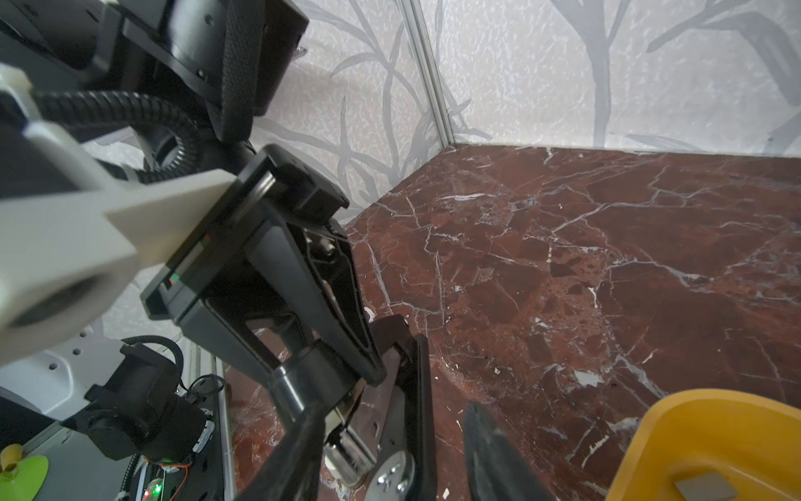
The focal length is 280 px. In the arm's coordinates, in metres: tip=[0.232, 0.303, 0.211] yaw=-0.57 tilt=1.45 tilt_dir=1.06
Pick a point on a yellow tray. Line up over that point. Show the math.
Yellow tray: at (724, 420)
Going straight down, the gripper lands at: (420, 457)
Gap right in the image ≈ 0.157 m
Gap up in the image ≈ 0.037 m
Image right, in the arm's axes = (cos(yaw), sin(yaw)) = (cos(-0.57), sin(-0.57)) = (0.842, -0.540)
Image up, in the arm's axes = (-sin(yaw), cos(yaw)) = (0.540, 0.842)
Move = gap right × image right + gap up × image up = 0.157 × (0.842, -0.540) + 0.037 × (0.540, 0.842) = (0.152, -0.054) m
New position = tip + move = (0.232, 0.303) + (0.152, -0.054) = (0.384, 0.249) m
Distance to move = √(0.152² + (-0.054)²) = 0.161 m
Lined up before moving (within 0.02 m)? 0.161 ≥ 0.02, so no
